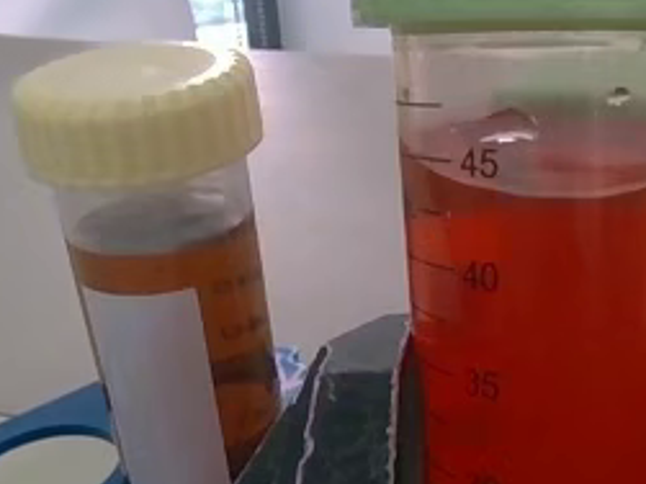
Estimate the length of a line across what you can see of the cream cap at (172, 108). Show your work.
True size ≈ 3.4 cm
Edge pixels: (20, 134), (256, 95)
Size in the image = √((256 − 20)² + (134 − 95)²) = 239 px
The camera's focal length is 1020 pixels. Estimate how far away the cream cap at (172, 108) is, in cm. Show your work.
Depth = focal length × true size / size in the image = 1020 × 3.4 / 239 = 14.5 cm
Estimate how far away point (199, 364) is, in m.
0.15
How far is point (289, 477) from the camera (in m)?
0.07
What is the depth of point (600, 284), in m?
0.08
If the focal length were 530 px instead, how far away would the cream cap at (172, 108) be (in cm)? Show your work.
Depth = focal length × true size / size in the image = 530 × 3.4 / 239 = 7.5 cm
